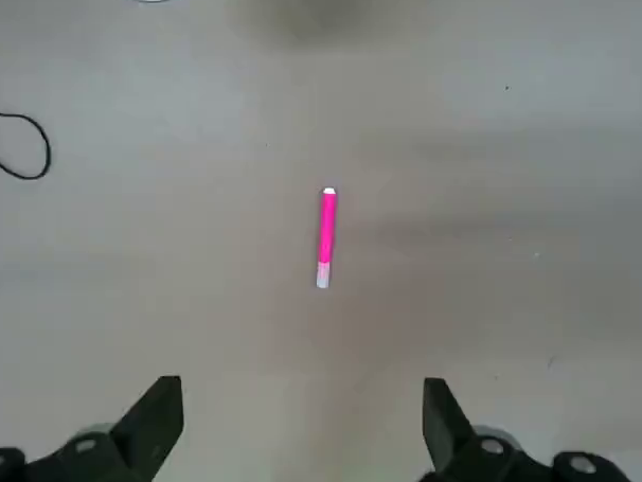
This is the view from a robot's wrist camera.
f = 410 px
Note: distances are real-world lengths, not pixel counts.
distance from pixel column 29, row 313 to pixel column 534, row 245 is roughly 27.5 inches
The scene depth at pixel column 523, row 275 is 22.1 inches.
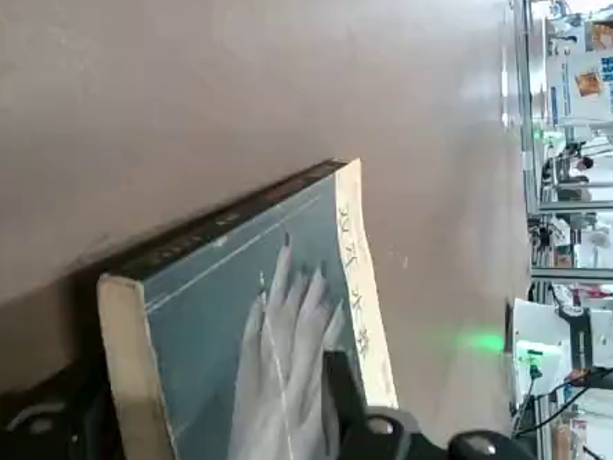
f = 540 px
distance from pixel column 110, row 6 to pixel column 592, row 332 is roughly 45.9 inches
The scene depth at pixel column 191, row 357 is 5.5 inches.
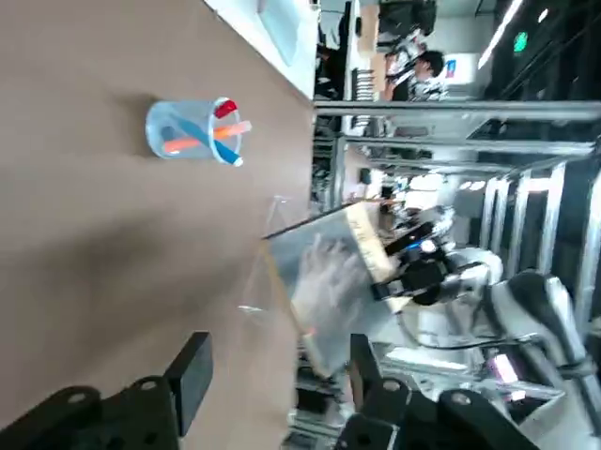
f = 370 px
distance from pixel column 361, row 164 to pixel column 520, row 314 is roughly 78.4 inches
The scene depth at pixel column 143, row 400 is 3.8 inches.
